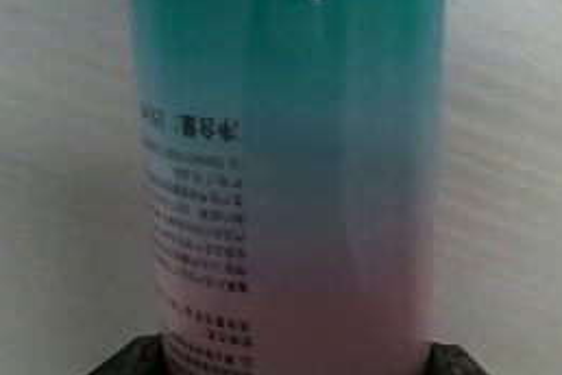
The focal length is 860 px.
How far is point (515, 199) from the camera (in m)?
0.158
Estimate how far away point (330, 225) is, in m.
0.111
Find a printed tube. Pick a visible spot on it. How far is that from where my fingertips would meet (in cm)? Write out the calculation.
Where the fingertips would meet: pixel (299, 362), depth ≈ 14.9 cm
Printed tube: pixel (290, 73), depth ≈ 10.3 cm
Forward = object depth - fingertip depth = 10.3 - 14.9 = -4.6 cm
Right of the fingertips ≈ 0.1 cm
Down from the fingertips ≈ -4.0 cm
Total distance = √(forward² + right² + down²) = √((-4.6)² + 0.1² + (-4.0)²) = 6.1 cm
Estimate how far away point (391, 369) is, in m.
0.125
